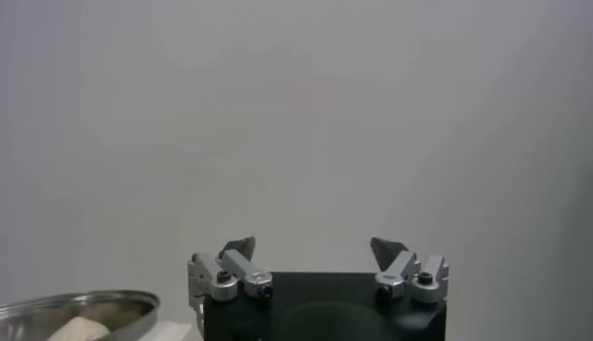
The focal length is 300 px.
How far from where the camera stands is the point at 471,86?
54.6cm

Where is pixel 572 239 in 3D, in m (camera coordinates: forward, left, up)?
(0.496, -0.448, -0.111)

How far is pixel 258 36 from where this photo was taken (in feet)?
2.059

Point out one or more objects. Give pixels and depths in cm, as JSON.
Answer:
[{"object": "pale bun", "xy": [80, 328], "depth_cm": 40.5}]

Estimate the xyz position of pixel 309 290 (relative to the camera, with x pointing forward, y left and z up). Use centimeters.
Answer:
(15.2, -0.5, -5.9)

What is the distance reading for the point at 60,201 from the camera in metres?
0.677

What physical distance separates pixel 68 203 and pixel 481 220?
84.7 cm

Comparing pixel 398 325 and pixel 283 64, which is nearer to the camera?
pixel 398 325

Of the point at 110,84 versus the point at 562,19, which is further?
the point at 110,84

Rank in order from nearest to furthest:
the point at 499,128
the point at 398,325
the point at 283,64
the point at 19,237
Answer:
the point at 398,325, the point at 499,128, the point at 283,64, the point at 19,237

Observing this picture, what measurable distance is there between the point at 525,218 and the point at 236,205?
52.0cm

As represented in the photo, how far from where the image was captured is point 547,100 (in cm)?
52.3

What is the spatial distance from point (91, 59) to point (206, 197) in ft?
1.393

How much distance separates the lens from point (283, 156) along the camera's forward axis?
0.597 meters

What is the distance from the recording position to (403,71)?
0.569 meters

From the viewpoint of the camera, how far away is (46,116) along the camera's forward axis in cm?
69.3

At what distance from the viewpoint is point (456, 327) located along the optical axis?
20.26 inches

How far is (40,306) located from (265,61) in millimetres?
556
